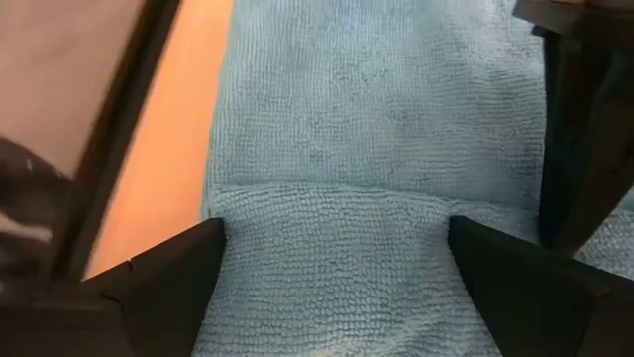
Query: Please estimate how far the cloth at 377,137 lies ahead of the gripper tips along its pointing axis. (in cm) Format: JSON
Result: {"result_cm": 2.3}
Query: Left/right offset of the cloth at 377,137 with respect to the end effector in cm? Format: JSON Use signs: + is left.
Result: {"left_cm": -1.2}
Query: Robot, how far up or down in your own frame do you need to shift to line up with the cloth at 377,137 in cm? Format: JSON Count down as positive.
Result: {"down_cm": -2.8}
